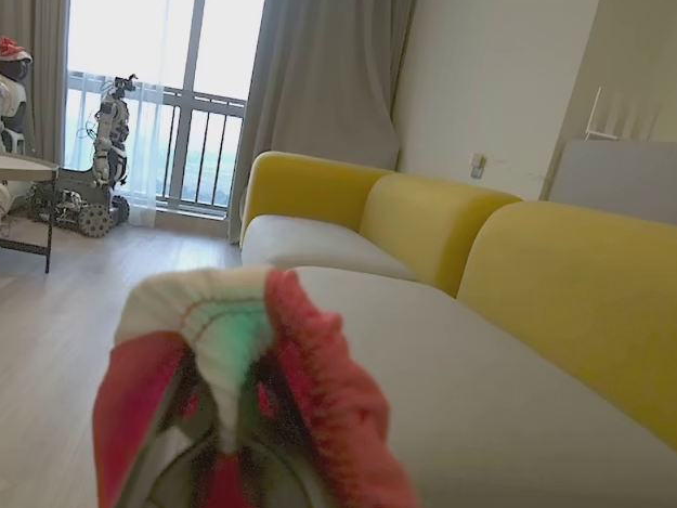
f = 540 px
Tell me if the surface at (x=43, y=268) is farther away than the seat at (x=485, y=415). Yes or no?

Yes.

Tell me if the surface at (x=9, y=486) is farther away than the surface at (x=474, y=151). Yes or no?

No.

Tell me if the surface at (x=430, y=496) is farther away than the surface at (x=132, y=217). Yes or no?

No.

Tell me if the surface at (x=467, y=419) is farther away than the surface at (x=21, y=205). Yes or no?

No.

